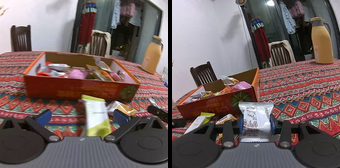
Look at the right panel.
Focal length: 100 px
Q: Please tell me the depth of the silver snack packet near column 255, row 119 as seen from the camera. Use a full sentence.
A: Looking through the camera, the silver snack packet near column 255, row 119 is about 118 millimeters away.
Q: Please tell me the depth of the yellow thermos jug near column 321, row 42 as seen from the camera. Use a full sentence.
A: Looking through the camera, the yellow thermos jug near column 321, row 42 is about 437 millimeters away.
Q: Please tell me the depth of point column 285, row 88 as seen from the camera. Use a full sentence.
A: Looking through the camera, point column 285, row 88 is about 319 millimeters away.
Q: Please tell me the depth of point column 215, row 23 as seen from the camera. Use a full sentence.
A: Looking through the camera, point column 215, row 23 is about 1562 millimeters away.
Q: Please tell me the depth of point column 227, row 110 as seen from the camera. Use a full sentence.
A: Looking through the camera, point column 227, row 110 is about 249 millimeters away.
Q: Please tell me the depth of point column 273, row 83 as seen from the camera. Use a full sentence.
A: Looking through the camera, point column 273, row 83 is about 399 millimeters away.
